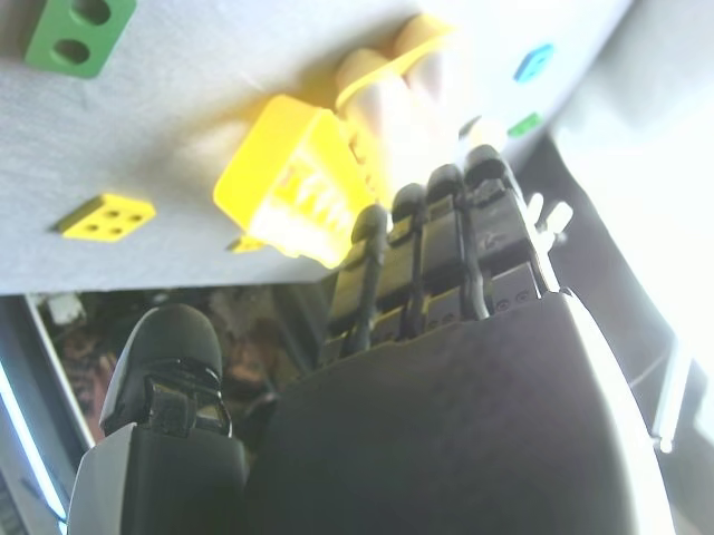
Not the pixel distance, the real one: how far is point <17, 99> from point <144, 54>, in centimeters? 5 centimeters or so.
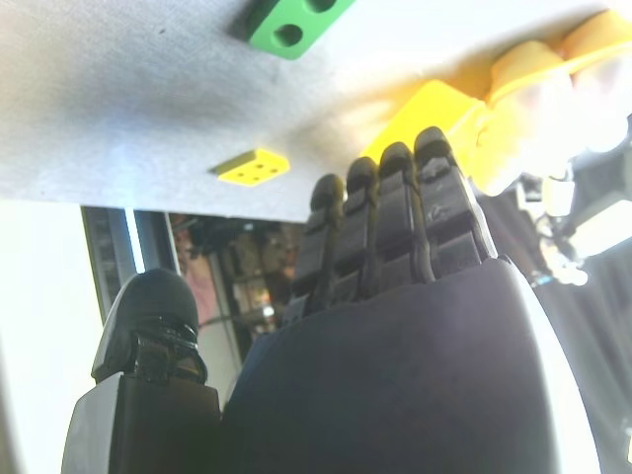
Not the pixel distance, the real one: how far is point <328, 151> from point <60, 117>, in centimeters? 17 centimeters or so.
